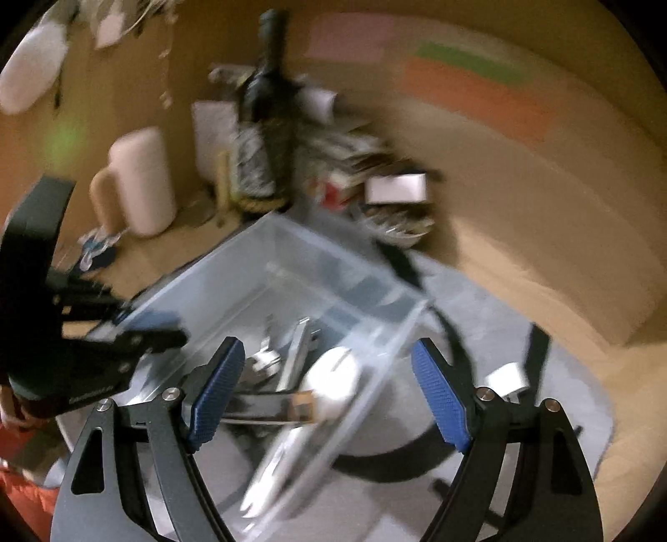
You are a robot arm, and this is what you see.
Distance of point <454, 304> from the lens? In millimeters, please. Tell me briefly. The z-distance from the camera to point <454, 304> is 286 millimeters.
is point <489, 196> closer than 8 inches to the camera Nope.
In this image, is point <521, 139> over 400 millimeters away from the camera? Nope.
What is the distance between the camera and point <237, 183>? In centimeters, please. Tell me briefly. In camera coordinates, point <237, 183> has a depth of 28.5 centimeters.
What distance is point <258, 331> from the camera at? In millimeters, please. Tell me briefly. Point <258, 331> has a depth from the camera of 236 millimeters.
